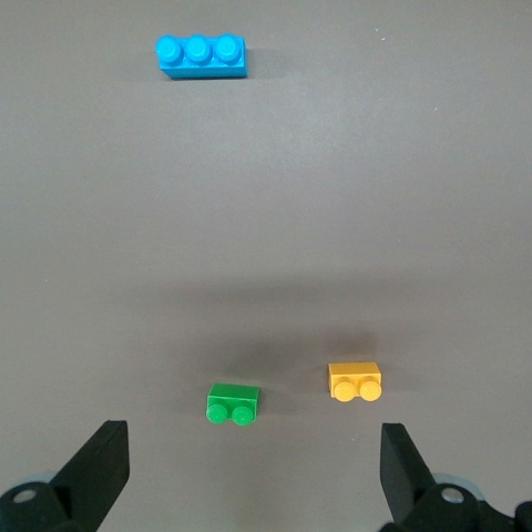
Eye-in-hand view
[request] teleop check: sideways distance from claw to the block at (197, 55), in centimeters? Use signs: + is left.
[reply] 8.2
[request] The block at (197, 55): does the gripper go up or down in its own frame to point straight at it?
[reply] up
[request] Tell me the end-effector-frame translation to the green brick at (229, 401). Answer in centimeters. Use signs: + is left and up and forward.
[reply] 5.8, -13.3, 36.1
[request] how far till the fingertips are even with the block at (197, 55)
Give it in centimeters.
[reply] 31.5
